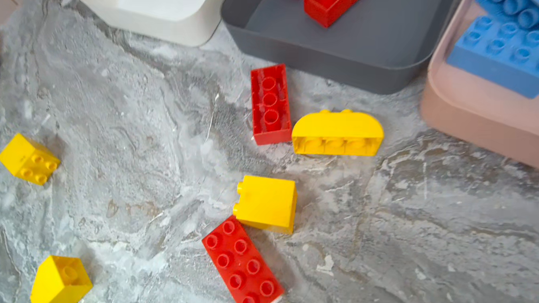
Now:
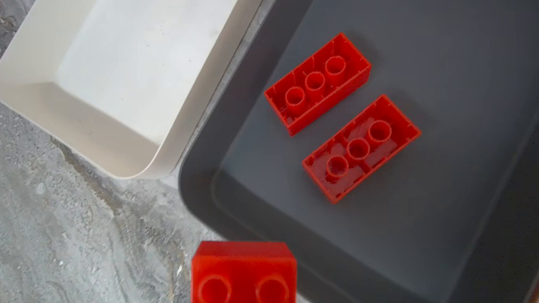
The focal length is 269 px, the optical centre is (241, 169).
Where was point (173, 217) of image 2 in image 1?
[211, 67]
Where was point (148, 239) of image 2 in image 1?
[192, 84]
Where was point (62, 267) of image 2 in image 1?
[123, 116]
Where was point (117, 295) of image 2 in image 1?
[168, 122]
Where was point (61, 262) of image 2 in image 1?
[122, 113]
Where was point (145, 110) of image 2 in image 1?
[187, 9]
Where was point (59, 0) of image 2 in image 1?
out of view
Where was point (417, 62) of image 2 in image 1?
out of view
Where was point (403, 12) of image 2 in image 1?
out of view
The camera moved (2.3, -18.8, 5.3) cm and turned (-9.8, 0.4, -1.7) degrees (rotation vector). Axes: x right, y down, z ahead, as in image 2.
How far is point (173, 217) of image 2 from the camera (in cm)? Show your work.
In image 1: (211, 67)
Lens distortion: small, but non-square pixels can throw off triangulation
Estimated depth ≈ 21.5 cm
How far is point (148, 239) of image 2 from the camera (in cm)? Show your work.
In image 1: (192, 84)
Lens distortion: small, but non-square pixels can throw off triangulation
Estimated depth ≈ 21.6 cm
